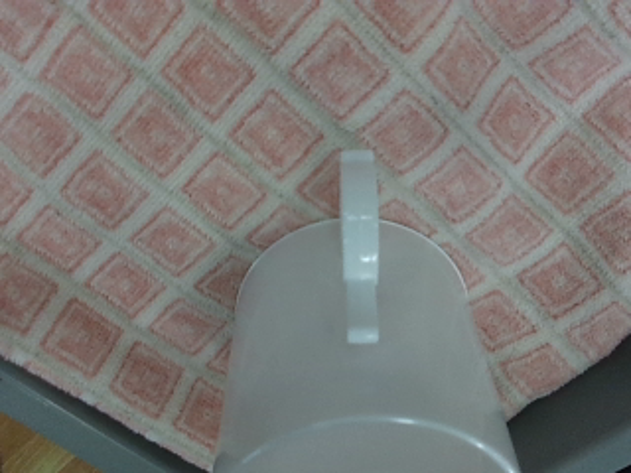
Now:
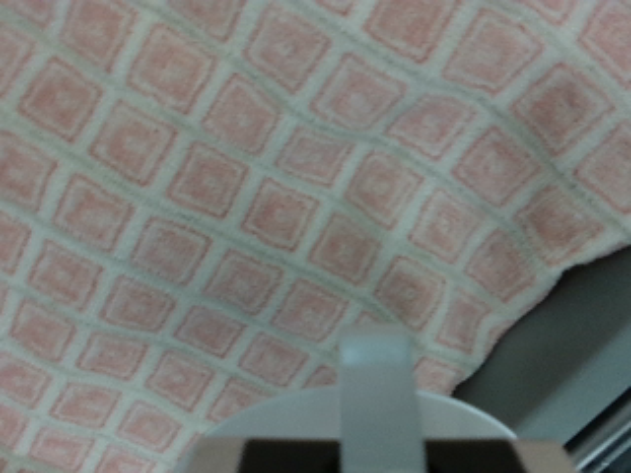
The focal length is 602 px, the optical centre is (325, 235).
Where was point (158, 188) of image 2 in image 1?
[418, 59]
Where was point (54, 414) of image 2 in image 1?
[193, 288]
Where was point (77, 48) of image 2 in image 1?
out of view
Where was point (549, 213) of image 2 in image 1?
out of view
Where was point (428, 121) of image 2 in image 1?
out of view
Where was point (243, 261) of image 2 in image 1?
[468, 162]
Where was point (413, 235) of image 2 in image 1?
out of view
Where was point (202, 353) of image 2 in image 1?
hidden
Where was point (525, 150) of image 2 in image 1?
out of view
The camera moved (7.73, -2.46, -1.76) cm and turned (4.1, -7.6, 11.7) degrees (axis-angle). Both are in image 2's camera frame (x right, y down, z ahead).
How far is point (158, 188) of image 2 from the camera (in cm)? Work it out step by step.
Match in image 1: (418, 59)
Lens distortion: small
Without the rotation = (418, 59) rotated by (-4.1, 7.6, -11.7) degrees = (465, 77)
Disparity in x = 465 - 158 = 307 px
Pixels from centre = 465 - 325 = 140 px
Depth = (focal length * move right - pixels from centre * move ahead) / disparity = (602 * 7.73 - 140 * (-1.76)) / 307 = (4653.46 - (-246.4)) / 307 = 4899.86 / 307 = 16.0 cm
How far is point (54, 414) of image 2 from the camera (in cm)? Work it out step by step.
Match in image 1: (193, 288)
Lens distortion: small
Without the rotation = (193, 288) rotated by (-4.1, 7.6, -11.7) degrees = (291, 348)
Disparity in x = 291 - 54 = 237 px
Pixels from centre = 291 - 325 = -34 px
Depth = (focal length * move right - pixels from centre * move ahead) / disparity = (602 * 7.73 - (-34) * (-1.76)) / 237 = (4653.46 - 59.84) / 237 = 4593.62 / 237 = 19.4 cm
